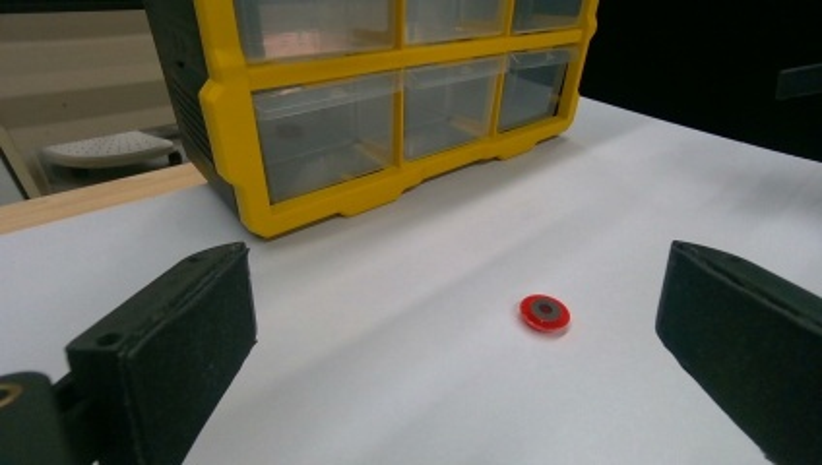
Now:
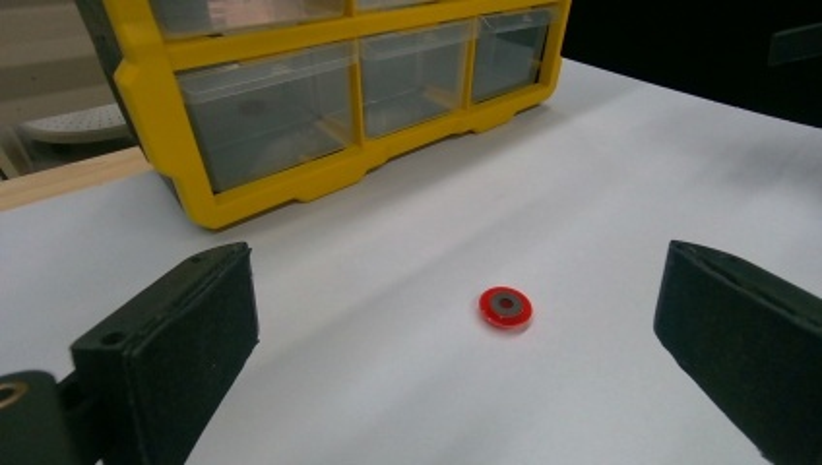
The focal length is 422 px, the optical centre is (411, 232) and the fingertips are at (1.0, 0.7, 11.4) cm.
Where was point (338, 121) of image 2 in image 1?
[377, 143]
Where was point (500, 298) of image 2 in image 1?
[539, 305]
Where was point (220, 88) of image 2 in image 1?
[286, 107]
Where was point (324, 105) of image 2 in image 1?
[363, 130]
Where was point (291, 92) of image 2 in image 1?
[331, 117]
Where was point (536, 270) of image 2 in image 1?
[570, 280]
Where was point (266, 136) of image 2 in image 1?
[308, 156]
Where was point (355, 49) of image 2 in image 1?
[401, 78]
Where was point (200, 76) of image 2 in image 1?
[271, 96]
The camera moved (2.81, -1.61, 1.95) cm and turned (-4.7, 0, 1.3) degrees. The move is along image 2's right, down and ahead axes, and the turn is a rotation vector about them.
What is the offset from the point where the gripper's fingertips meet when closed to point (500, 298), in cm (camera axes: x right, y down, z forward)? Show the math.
Match in image 1: (539, 305)
Lens distortion: small
With the camera's turn undone = (539, 305) rotated by (4.7, 0, -1.3) degrees = (539, 267)
Shift in x = 539 − 500 = 39 px
Pixels from centre = 539 − 411 = 128 px
Depth = (focal length × move right − pixels from centre × move ahead) / shift = (422 × 2.81 − 128 × 1.95) / 39 = (1185.82 − 249.6) / 39 = 936.22 / 39 = 24.0 cm
Right of the camera = (x − centre x) × depth / focal length = (500 − 411) × 24.0 / 422 = 5.1 cm
Down from the camera = (y − centre y) × depth / focal length = (298 − 232) × 24.0 / 422 = 3.8 cm
Offset = (right, down, depth) − fingertips = (5.1, 3.8, 24.0) − (1.0, 0.7, 11.4) = (4.1, 3.1, 12.6) cm
Between the fingers? no
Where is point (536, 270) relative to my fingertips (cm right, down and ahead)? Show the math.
Match in image 1: (570, 280)
Lens distortion: small
With the camera's turn undone = (570, 280) rotated by (4.7, 0, -1.3) degrees = (570, 242)
Shift in x = 570 − 536 = 34 px
Pixels from centre = 570 − 411 = 159 px
Depth = (focal length × move right − pixels from centre × move ahead) / shift = (422 × 2.81 − 159 × 1.95) / 34 = (1185.82 − 310.05) / 34 = 875.77 / 34 = 25.8 cm
Right of the camera = (x − centre x) × depth / focal length = (536 − 411) × 25.8 / 422 = 7.6 cm
Down from the camera = (y − centre y) × depth / focal length = (270 − 232) × 25.8 / 422 = 2.3 cm
Offset = (right, down, depth) − fingertips = (7.6, 2.3, 25.8) − (1.0, 0.7, 11.4) = (6.6, 1.6, 14.4) cm
Between the fingers? no
